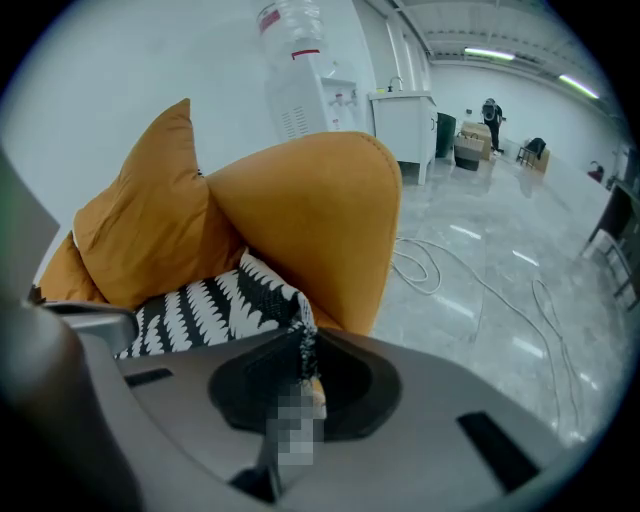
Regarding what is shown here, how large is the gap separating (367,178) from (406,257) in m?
0.682

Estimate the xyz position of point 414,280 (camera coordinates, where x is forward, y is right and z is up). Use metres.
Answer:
(0.546, 0.401, -0.104)

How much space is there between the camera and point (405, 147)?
103.3 centimetres

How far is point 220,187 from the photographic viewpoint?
0.199 m

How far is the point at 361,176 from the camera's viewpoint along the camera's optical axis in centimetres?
7.8

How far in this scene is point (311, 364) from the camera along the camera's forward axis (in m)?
0.101

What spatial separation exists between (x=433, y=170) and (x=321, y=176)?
6.863 ft

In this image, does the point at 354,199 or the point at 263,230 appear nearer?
the point at 354,199

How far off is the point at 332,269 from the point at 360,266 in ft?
0.074

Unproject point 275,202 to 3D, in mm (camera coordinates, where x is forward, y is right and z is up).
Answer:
(116, -33, 42)

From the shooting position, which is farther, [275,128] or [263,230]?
[275,128]

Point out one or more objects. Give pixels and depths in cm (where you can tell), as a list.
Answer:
- armrest (310,220): 10.1 cm
- blanket (225,300): 21.6 cm
- water dispenser (300,80)

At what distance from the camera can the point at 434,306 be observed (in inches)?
17.70

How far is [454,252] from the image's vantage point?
58.2cm

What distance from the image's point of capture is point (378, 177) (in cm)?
7.8

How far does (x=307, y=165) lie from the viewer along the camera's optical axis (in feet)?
0.290

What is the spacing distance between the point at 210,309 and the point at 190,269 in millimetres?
89

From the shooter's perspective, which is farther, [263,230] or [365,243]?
[263,230]
